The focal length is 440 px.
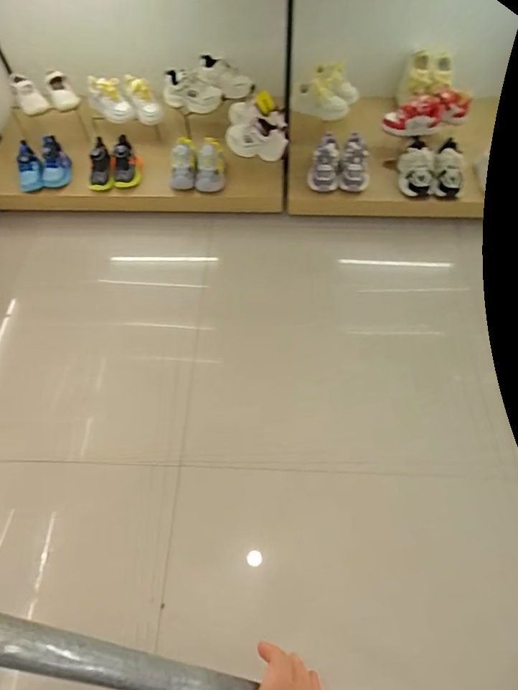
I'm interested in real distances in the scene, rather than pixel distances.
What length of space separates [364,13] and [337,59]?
0.775 feet

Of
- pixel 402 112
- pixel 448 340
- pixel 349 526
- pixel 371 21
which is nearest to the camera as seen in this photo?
pixel 349 526

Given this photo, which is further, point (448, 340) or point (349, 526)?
point (448, 340)

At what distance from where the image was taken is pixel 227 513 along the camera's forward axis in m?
1.04

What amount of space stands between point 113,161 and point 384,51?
0.90 meters

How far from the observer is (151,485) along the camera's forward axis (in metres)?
1.05

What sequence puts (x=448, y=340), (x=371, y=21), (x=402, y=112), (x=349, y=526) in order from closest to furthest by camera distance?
(x=349, y=526)
(x=371, y=21)
(x=402, y=112)
(x=448, y=340)

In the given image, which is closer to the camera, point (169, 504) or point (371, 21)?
point (169, 504)

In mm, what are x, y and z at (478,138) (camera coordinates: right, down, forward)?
(667, -628, 1335)

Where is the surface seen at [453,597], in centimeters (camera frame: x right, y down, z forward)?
(40.7, 52.6, 91.9)

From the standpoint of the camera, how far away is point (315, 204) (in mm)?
1359

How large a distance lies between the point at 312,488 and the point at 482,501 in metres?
0.38

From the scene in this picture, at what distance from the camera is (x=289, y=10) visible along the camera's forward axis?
3.599 feet

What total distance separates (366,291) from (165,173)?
1.10 m

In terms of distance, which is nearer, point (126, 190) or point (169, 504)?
point (169, 504)

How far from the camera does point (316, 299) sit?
214.1cm

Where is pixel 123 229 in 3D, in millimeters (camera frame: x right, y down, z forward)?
(-458, -388, 1482)

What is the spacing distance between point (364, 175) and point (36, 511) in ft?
4.13

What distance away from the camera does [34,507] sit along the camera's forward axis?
1042 millimetres

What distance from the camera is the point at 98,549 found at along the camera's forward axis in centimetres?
101.7

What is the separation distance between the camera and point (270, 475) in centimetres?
104.8

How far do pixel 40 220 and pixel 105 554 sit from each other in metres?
1.07

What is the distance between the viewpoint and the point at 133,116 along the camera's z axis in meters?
1.44
